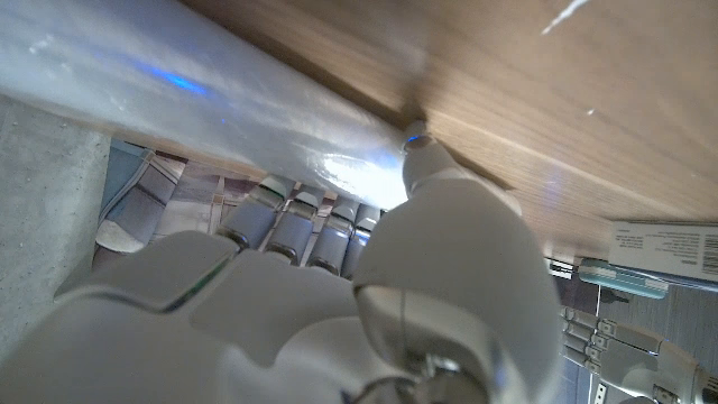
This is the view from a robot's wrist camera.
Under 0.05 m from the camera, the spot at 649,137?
Nope
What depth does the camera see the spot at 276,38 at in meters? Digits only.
0.085
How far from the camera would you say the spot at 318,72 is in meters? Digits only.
0.094
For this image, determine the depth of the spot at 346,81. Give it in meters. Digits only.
0.096
